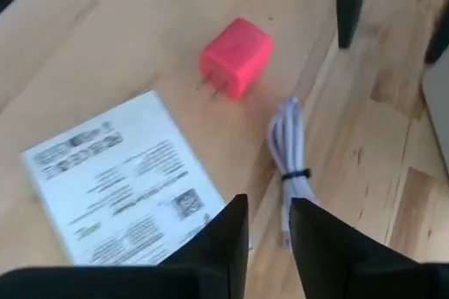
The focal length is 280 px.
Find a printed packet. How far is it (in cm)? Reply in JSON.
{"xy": [123, 186], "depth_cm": 15.3}
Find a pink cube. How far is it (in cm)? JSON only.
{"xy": [236, 56], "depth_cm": 17.2}
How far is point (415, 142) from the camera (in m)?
0.205
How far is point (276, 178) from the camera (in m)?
0.183
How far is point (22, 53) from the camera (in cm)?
18.9
